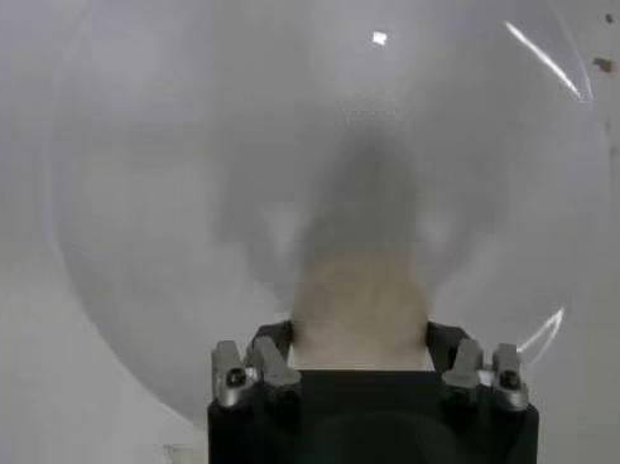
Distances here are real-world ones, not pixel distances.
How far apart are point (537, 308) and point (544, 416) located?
0.079 m

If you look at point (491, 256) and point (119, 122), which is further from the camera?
point (491, 256)

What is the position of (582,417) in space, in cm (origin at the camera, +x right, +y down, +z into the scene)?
(19.0, 12.9, 27.2)

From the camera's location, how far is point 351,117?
0.244 meters

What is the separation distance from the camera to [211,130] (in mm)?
241

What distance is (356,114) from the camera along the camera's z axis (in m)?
0.244

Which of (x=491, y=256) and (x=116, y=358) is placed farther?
(x=491, y=256)

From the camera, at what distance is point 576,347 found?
266 millimetres

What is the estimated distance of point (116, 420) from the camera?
10.05 inches

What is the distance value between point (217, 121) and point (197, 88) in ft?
0.068

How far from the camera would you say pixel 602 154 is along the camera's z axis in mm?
242

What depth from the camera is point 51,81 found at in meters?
0.242

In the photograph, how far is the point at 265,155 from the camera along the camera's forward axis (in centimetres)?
24.4

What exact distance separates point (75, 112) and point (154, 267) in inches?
3.60

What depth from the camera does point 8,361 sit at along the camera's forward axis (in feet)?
0.820

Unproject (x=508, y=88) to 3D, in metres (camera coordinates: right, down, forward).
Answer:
(0.122, -0.088, 0.244)

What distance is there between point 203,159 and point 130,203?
4.7cm

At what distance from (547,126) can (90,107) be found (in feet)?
0.862

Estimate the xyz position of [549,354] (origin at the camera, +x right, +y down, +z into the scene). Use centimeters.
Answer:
(16.2, 8.3, 26.6)

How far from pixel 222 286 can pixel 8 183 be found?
13.3cm
